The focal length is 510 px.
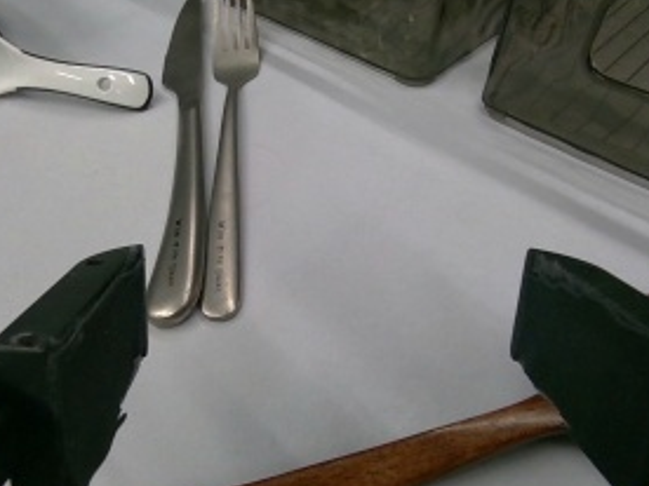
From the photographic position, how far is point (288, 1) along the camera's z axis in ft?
0.847

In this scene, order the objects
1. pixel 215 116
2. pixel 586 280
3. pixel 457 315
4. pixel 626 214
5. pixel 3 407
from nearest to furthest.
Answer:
pixel 3 407
pixel 586 280
pixel 457 315
pixel 626 214
pixel 215 116

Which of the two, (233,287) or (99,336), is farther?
(233,287)

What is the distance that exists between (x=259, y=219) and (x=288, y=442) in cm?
8.1

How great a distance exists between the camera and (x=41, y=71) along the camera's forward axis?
234 millimetres

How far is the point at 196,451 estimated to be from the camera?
130mm

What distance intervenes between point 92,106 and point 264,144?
0.300ft

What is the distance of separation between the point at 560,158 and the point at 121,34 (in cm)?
23.6

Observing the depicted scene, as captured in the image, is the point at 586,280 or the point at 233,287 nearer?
the point at 586,280

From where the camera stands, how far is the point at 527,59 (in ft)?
0.635

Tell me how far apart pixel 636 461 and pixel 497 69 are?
0.167m

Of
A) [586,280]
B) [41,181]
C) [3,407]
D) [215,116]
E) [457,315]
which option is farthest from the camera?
[215,116]

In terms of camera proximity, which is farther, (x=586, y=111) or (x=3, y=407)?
(x=586, y=111)

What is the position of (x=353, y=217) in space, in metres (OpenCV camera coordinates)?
(0.010, -0.009, 0.183)

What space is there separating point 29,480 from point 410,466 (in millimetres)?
86

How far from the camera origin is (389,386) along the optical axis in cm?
14.1

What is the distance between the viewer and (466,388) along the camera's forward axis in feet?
0.462

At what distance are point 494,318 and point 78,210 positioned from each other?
152mm

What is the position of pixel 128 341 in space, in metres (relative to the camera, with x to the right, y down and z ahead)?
(-0.033, 0.017, 0.084)

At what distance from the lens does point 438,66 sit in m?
0.234

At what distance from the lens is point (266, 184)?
195mm

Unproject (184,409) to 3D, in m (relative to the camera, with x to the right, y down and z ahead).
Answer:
(-0.038, 0.046, 0.138)

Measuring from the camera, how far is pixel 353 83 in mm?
238
